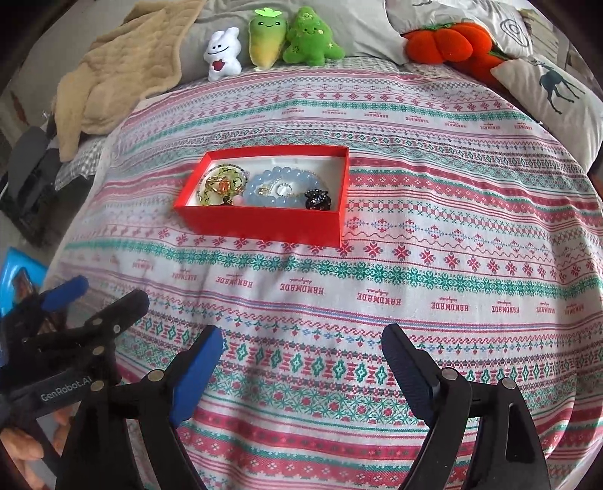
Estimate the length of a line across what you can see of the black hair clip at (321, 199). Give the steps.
Actual size: about 2.2 cm
Edge pixels: (306, 199), (330, 199)
Size in pixels = 330 - 306 = 24 px
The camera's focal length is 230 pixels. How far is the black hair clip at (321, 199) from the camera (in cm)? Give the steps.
Distance = focal length * actual size / size in pixels = 230 * 2.2 / 24 = 21.1 cm
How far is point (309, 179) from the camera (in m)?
0.22
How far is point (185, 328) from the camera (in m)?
0.21
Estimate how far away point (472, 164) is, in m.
0.25
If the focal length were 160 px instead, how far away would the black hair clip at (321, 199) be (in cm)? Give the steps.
Distance = focal length * actual size / size in pixels = 160 * 2.2 / 24 = 14.7 cm
